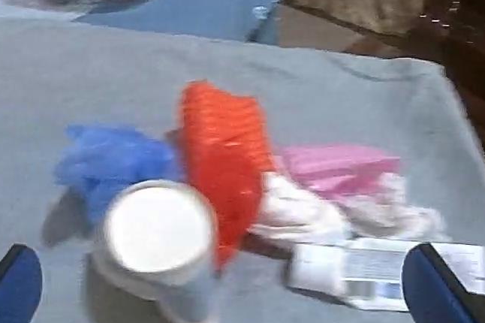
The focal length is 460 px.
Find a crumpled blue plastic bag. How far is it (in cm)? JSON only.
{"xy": [107, 160], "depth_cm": 27.5}
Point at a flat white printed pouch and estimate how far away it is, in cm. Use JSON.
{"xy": [370, 269], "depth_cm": 26.4}
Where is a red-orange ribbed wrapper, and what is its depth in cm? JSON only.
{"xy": [225, 152], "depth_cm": 26.1}
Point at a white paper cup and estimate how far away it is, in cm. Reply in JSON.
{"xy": [161, 246], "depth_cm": 19.8}
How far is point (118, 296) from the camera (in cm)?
25.2
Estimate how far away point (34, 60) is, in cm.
47.7
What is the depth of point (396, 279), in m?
0.264
